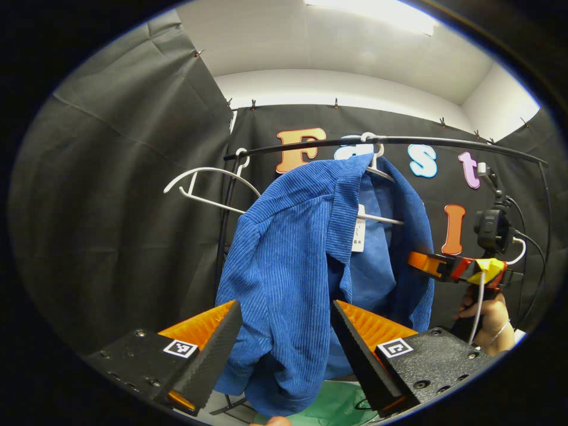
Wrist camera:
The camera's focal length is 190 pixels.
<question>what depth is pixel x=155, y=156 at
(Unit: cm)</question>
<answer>about 51.8 centimetres</answer>
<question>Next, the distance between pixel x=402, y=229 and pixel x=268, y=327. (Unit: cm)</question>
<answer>about 27.5 centimetres</answer>
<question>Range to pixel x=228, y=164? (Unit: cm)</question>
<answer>about 107.9 centimetres</answer>
